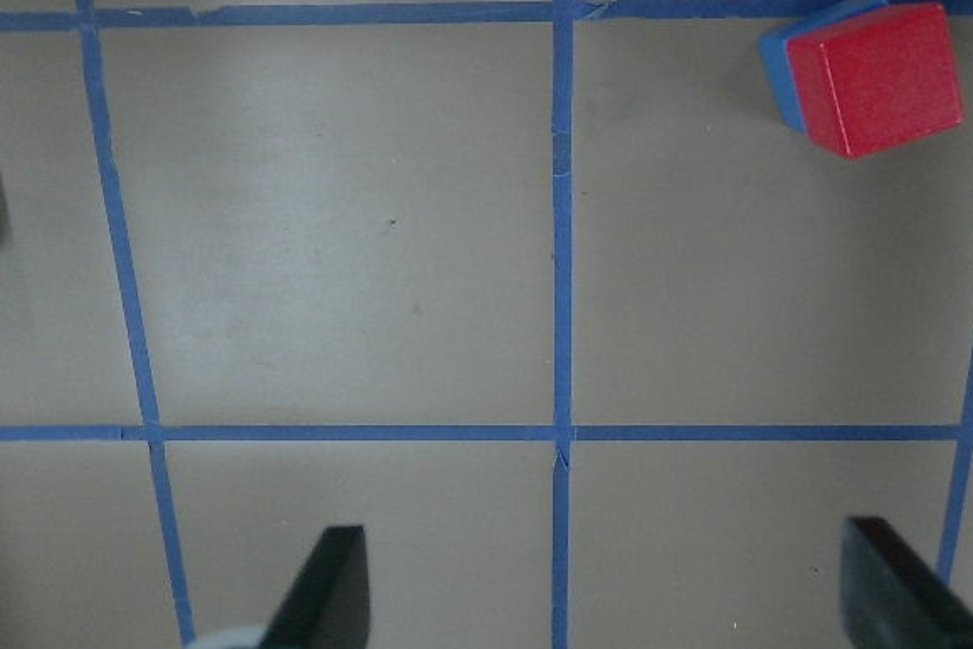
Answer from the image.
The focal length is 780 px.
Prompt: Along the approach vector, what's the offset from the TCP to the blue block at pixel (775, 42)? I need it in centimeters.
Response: 22.1 centimeters

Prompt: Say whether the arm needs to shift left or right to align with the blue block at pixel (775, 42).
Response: right

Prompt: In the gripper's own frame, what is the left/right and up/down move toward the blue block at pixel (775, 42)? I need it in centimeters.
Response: 9.7 centimeters to the right, 13.4 centimeters up

